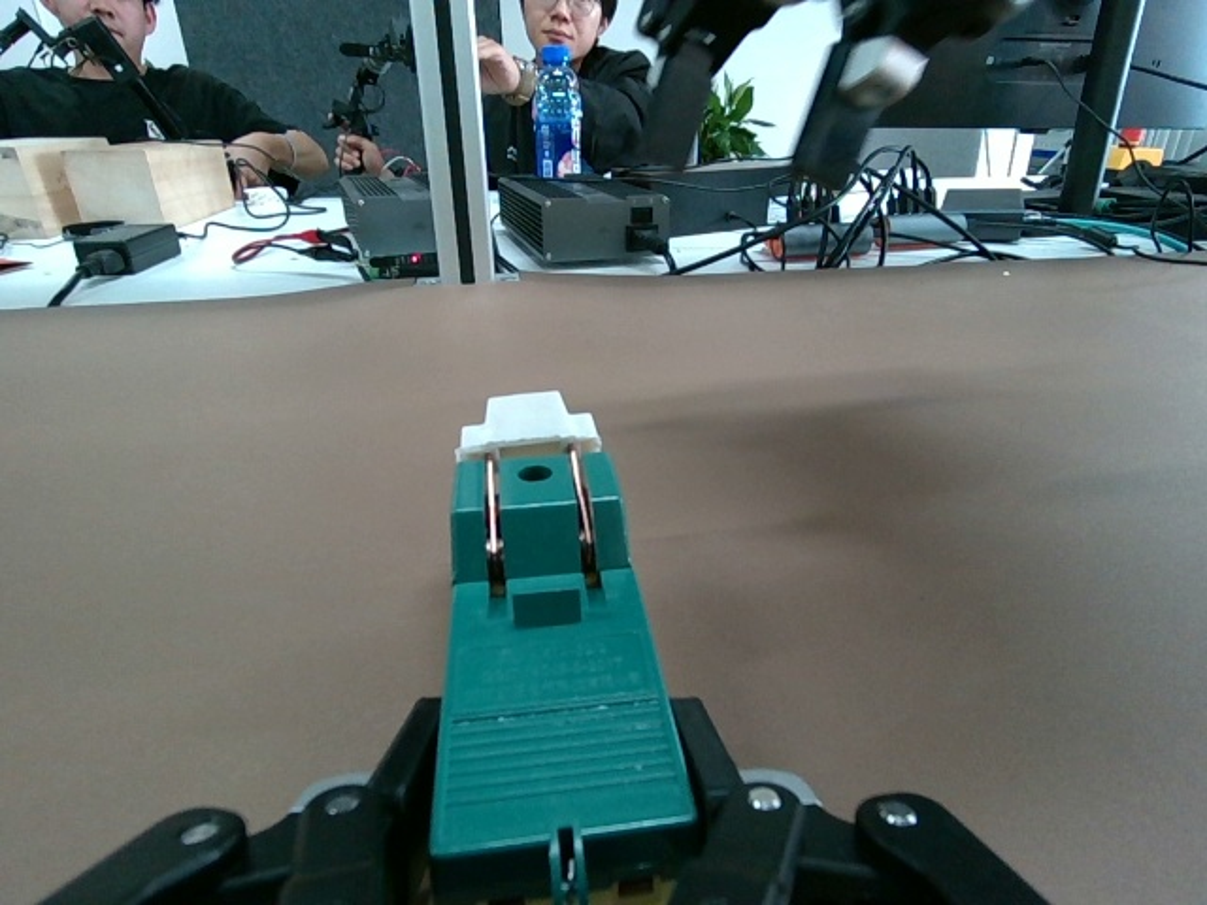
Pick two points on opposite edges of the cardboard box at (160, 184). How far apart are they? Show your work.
Real size ≈ 20.3 cm
Endpoints: (70, 184), (231, 184)
Size in pixels = 231 - 70 = 161 px
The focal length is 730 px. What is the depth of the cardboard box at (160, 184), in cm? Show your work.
Depth = focal length × real size / size in pixels = 730 × 20.3 / 161 = 92.0 cm
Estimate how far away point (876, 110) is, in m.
0.278
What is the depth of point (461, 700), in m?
0.134
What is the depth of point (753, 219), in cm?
82.8
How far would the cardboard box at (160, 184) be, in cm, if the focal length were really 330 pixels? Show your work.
Depth = focal length × real size / size in pixels = 330 × 20.3 / 161 = 41.6 cm
